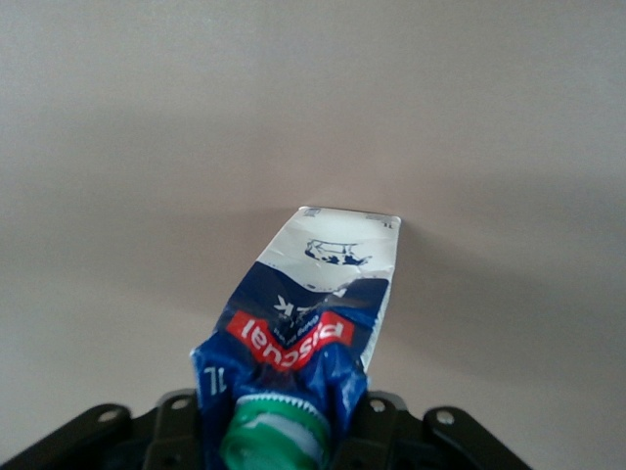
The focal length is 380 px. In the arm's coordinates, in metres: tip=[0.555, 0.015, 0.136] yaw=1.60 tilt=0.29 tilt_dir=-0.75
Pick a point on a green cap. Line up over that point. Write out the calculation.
Green cap: pixel (275, 433)
Spot straight below the gripper: (336, 257)
Offset right in the picture ~ 0.011 m (measured parallel to the ground, though from here the point appears left of the landing spot)
Offset up in the picture ~ 0.025 m (measured parallel to the ground, though from here the point appears below the landing spot)
Picture right, in the arm's axes = (cos(yaw), sin(yaw)) = (cos(1.60), sin(1.60)) = (-0.029, 1.000)
Picture up, in the arm's axes = (-sin(yaw), cos(yaw)) = (-1.000, -0.029)
Move = offset right * picture right + offset up * picture up = 0.011 * (-0.029, 1.000) + 0.025 * (-1.000, -0.029) = (-0.025, 0.010) m
New position = tip + move = (0.555, 0.015) + (-0.025, 0.010) = (0.530, 0.025) m
Distance to move = sqrt((-0.025)**2 + 0.010**2) = 0.027 m
Lined up before moving (within 0.02 m)? 0.027 >= 0.02, so no
